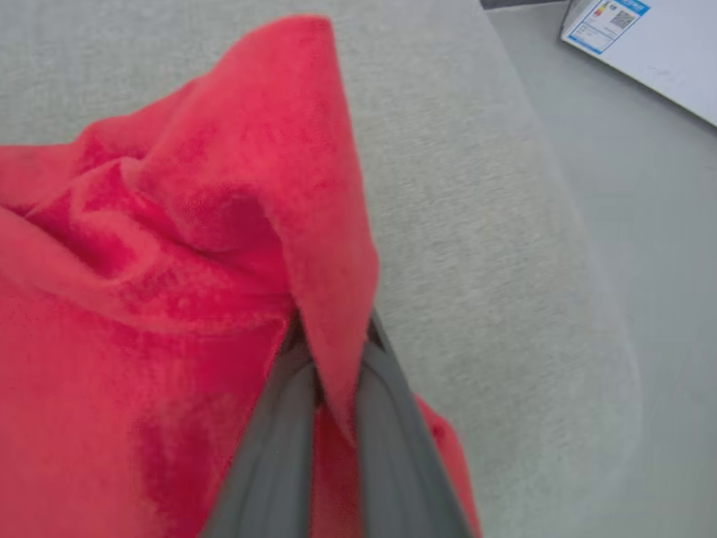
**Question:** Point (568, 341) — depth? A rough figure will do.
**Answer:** around 19 cm

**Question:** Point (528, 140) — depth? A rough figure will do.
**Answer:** around 22 cm

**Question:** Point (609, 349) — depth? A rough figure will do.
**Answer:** around 20 cm

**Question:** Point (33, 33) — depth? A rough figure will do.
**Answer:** around 17 cm

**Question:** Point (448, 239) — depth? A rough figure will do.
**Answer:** around 19 cm

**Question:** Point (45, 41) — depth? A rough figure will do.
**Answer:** around 17 cm

